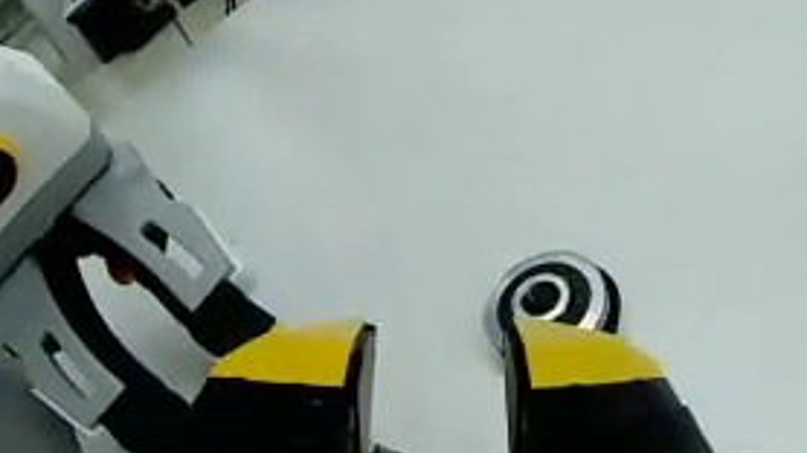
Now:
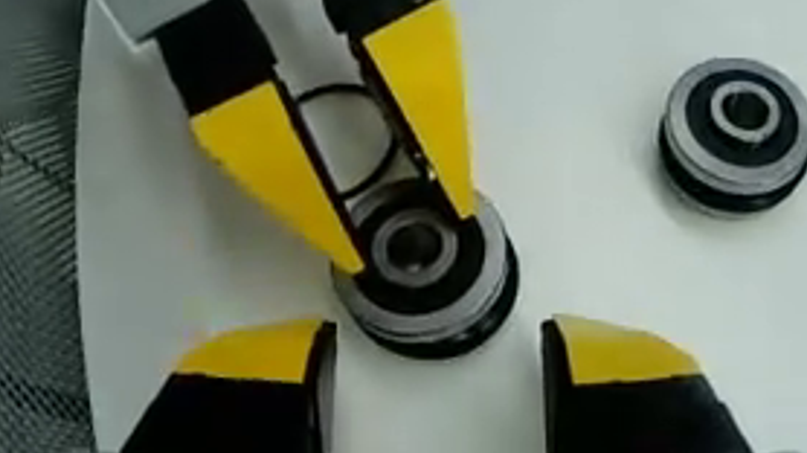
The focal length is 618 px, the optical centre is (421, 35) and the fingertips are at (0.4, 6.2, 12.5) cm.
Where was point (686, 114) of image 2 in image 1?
[499, 318]
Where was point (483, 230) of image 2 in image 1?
out of view
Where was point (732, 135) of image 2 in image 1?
[533, 320]
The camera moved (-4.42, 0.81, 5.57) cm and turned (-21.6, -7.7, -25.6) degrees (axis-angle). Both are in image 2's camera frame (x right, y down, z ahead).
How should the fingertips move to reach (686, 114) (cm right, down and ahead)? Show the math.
Match in image 1: (499, 318)
Lens distortion: too large to triangulate
Estimated depth: about 14.6 cm
Right of the camera: about 6.7 cm
Down from the camera: about 2.0 cm
From the fingertips = (right, down, depth) - fingertips = (6.7, 2.0, 14.6) - (0.4, 6.2, 12.5) = (6.3, -4.2, 2.1) cm
If I closed now, would that point be between the fingertips? no
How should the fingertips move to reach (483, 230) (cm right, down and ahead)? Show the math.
Match in image 1: out of view, so can't triangulate
Estimated depth: about 13.3 cm
Right of the camera: about 1.4 cm
Down from the camera: about 4.4 cm
From the fingertips = (right, down, depth) - fingertips = (1.4, 4.4, 13.3) - (0.4, 6.2, 12.5) = (1.0, -1.8, 0.8) cm
If I closed now, would that point be between the fingertips? maybe
